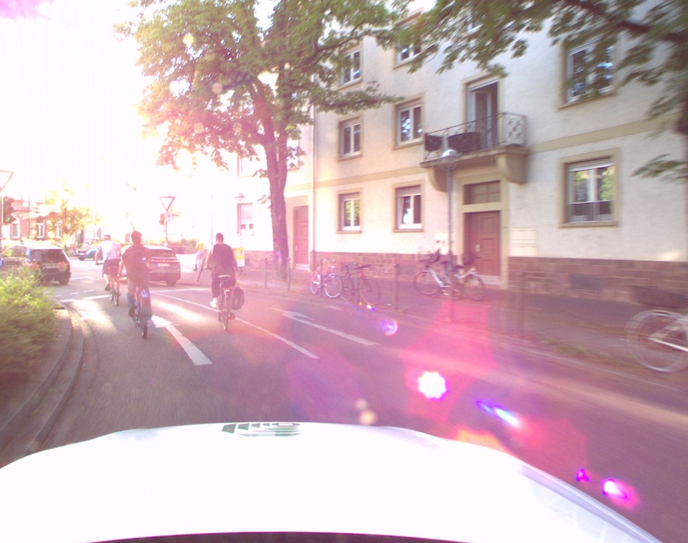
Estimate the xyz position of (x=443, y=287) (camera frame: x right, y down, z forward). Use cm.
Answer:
(248, 38, 1352)

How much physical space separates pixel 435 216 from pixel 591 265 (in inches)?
207

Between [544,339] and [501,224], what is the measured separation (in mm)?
7659

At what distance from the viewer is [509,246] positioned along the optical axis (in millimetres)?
14914

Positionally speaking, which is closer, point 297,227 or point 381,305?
point 381,305

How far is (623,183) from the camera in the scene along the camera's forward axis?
1225cm

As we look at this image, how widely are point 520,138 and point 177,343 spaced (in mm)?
11415

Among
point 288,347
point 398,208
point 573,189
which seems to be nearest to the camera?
point 288,347

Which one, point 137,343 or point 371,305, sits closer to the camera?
point 137,343

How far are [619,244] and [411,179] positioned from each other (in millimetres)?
7093

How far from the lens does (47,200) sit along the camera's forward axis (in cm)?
4491

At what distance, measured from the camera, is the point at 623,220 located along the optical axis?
40.4 ft

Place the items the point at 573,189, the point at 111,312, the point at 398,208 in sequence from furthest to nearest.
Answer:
the point at 398,208, the point at 573,189, the point at 111,312

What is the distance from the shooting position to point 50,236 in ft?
150

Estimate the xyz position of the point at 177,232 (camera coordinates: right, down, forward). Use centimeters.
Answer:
(-2302, -516, 6252)

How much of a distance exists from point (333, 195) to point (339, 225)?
1.31 meters

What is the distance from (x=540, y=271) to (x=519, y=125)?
4071 mm

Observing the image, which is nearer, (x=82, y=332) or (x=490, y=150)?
(x=82, y=332)

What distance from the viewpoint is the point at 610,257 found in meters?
12.6

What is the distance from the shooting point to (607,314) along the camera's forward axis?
10.5 m

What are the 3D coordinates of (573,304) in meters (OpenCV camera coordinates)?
(4.93, 0.68, 11.90)

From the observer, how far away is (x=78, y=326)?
787 cm

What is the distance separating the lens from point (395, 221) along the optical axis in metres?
18.4
